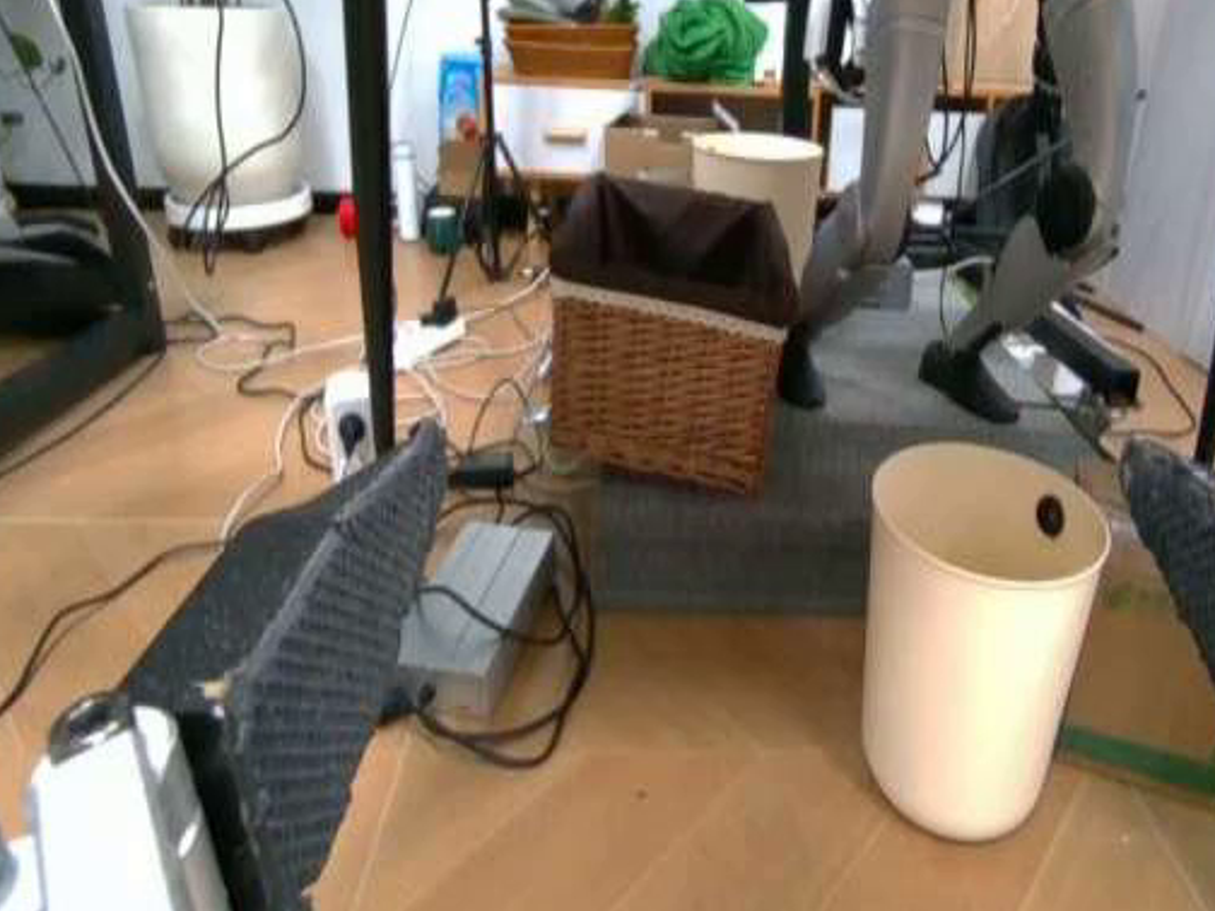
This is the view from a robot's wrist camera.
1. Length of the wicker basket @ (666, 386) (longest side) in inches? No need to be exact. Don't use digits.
eleven inches
